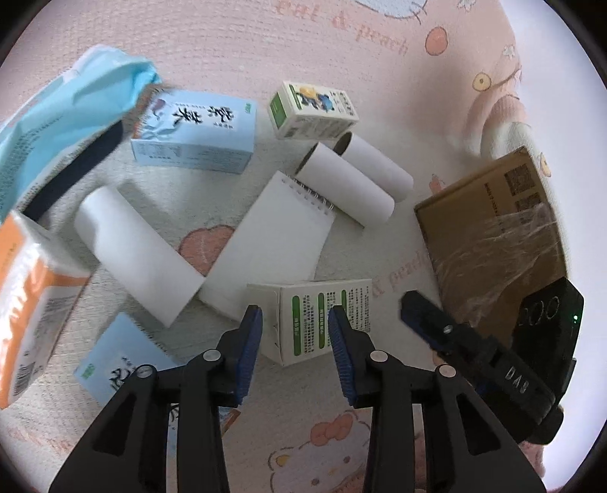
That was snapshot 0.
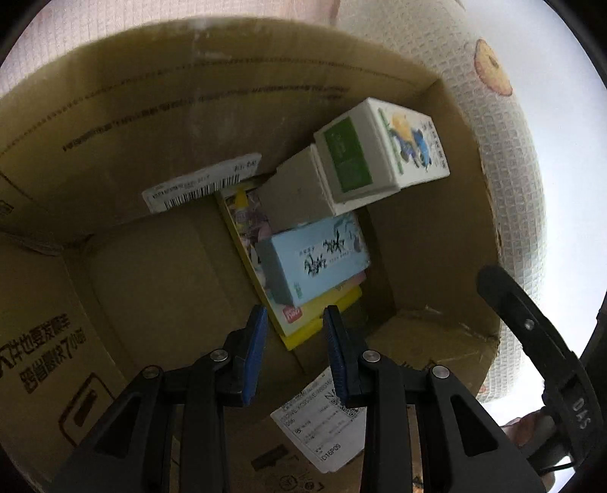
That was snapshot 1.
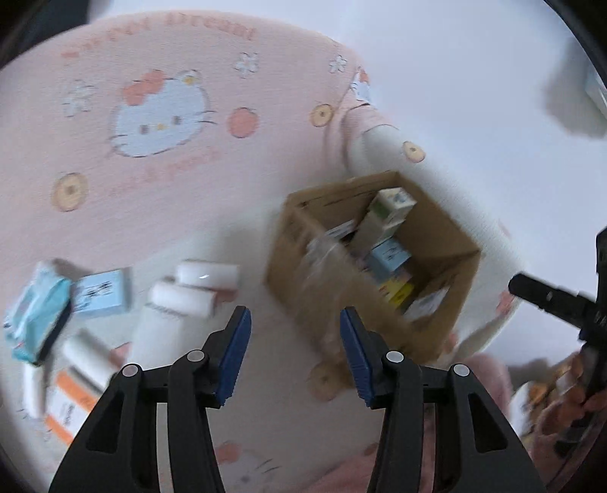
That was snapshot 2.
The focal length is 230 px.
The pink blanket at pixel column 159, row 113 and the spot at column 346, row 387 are 53.8 cm apart.
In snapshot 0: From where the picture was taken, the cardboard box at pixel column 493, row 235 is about 20.2 cm away.
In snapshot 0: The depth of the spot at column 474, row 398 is 5.2 cm.
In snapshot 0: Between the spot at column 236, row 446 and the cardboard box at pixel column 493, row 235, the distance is 34.2 cm.
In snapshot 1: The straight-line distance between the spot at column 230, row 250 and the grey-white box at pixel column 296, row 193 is 9.2 cm.
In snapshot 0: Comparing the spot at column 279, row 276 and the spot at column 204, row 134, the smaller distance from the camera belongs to the spot at column 204, row 134.
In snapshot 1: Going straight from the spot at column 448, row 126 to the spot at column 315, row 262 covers 15.4 cm.
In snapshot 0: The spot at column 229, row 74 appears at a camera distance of 19.3 cm.
